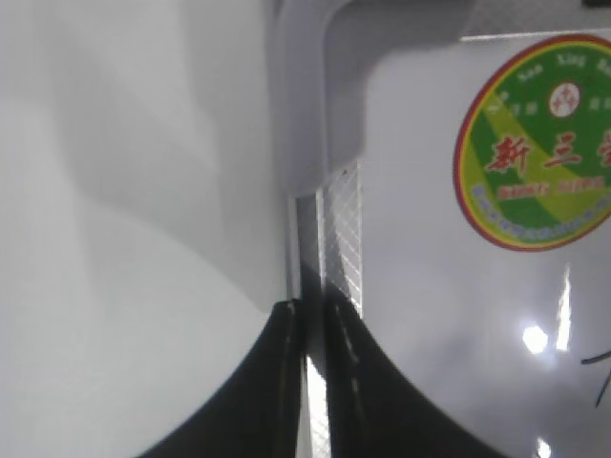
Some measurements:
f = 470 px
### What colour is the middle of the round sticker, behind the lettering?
Green

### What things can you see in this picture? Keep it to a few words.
Whiteboard, round sticker, black gripper tips, white surface

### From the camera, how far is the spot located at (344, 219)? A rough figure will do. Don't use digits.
twelve centimetres

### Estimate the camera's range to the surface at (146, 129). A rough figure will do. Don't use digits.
eleven centimetres

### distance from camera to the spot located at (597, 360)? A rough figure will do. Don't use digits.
fifteen centimetres

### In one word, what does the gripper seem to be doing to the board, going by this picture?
Wiping

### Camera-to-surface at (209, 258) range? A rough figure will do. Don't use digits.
twelve centimetres

